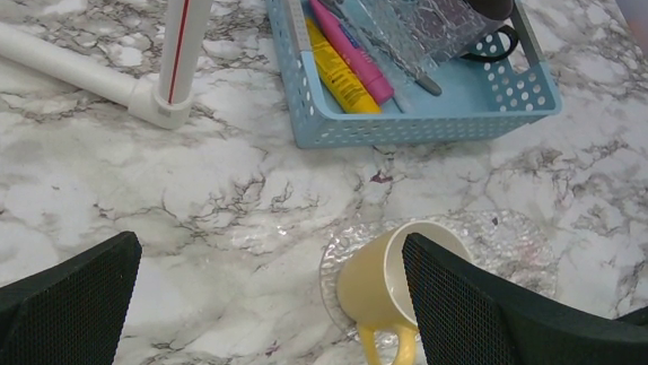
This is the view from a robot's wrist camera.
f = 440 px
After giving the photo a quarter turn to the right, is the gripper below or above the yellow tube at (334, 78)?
Above
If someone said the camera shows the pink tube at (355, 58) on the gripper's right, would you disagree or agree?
Agree
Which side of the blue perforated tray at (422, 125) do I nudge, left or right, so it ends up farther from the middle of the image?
Left
